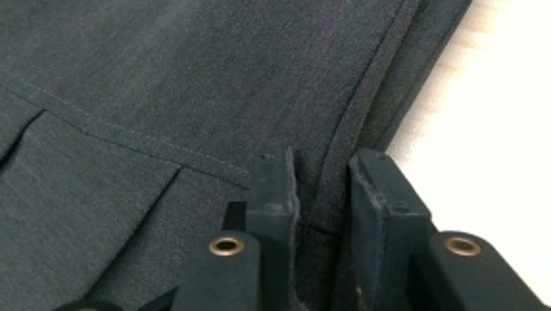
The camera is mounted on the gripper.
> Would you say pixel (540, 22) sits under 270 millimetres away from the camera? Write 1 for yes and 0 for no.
1
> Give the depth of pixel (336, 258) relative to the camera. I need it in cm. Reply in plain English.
The z-distance from the camera to pixel (336, 258) is 9.6 centimetres.
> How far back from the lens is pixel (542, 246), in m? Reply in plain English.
The depth of pixel (542, 246) is 0.119 metres.
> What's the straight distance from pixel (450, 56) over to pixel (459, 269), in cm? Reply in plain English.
The straight-line distance between pixel (450, 56) and pixel (459, 269) is 10.3 centimetres.
